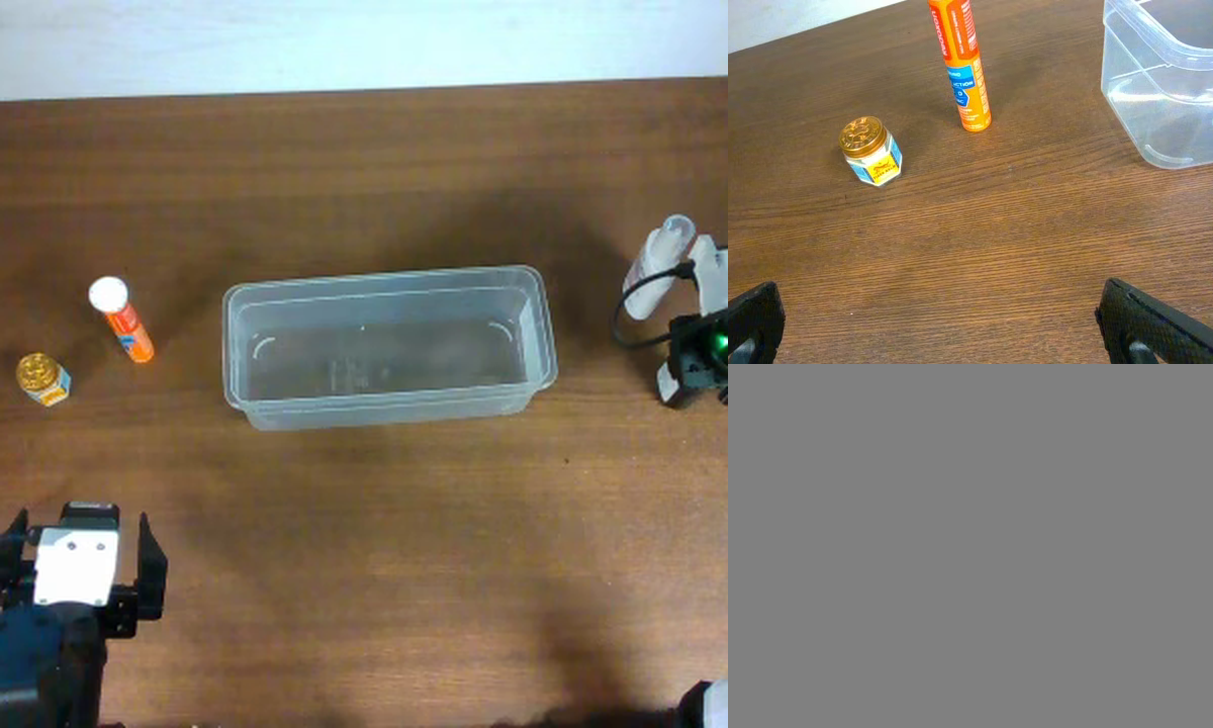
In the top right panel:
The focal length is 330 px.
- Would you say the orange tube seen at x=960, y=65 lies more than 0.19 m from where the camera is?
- yes
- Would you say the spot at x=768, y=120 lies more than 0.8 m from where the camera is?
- no
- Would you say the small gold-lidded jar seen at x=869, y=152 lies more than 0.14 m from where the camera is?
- yes
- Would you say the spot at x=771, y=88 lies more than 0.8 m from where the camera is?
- no
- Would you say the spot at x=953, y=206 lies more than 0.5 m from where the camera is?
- no
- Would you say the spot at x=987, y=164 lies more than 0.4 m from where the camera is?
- no
